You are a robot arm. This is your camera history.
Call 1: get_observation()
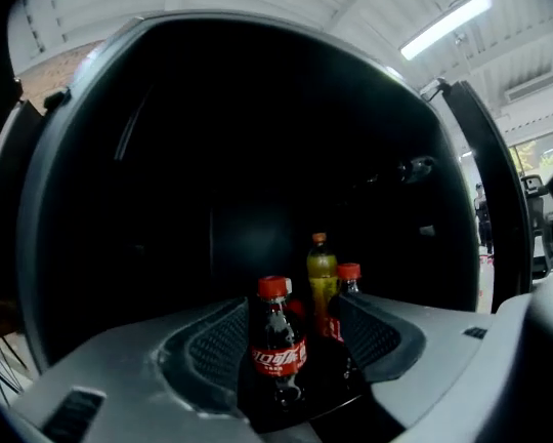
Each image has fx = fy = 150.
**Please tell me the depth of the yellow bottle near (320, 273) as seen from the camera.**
28.1 centimetres.

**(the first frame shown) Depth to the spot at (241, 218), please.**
About 34.3 centimetres.

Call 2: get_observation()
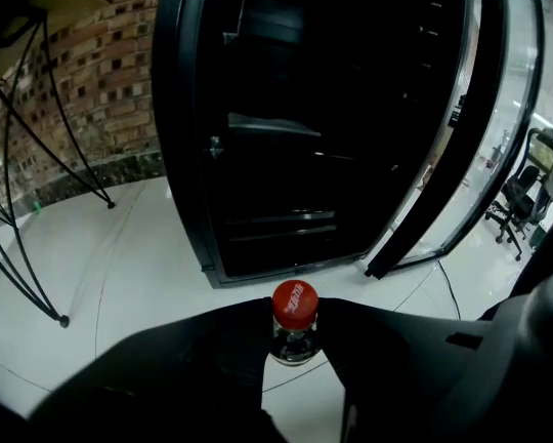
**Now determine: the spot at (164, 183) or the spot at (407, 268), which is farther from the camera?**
Looks like the spot at (164, 183).

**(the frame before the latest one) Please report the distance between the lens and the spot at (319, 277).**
Its depth is about 28.0 centimetres.

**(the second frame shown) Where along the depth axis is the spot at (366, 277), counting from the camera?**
Somewhere near 35.8 centimetres.

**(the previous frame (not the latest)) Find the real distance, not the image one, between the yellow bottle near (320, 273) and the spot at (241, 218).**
It's about 20.3 centimetres.

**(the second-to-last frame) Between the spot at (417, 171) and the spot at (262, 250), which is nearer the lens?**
The spot at (417, 171), I think.

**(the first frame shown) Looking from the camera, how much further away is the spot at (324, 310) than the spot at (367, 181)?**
Roughly 7.3 centimetres farther from the camera.

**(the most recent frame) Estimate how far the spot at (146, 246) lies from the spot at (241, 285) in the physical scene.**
The distance is about 30.3 centimetres.

